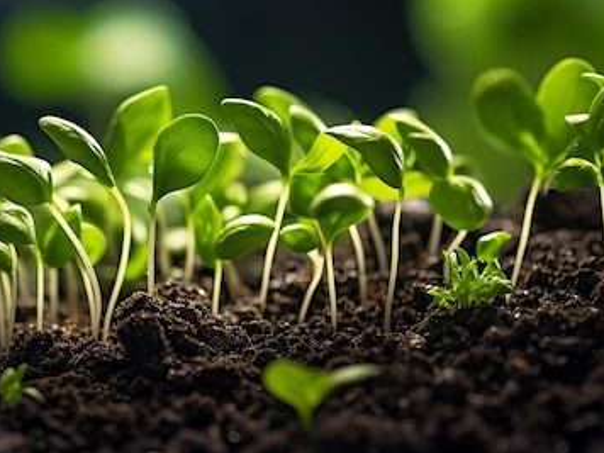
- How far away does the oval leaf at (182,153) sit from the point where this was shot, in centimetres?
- 30.3 centimetres
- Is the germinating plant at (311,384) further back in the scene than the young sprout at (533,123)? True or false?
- False
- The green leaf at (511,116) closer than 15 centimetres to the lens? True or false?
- False
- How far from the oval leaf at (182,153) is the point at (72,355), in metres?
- 0.042 metres
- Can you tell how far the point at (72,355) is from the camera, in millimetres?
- 307 millimetres
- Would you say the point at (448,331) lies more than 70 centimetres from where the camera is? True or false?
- False
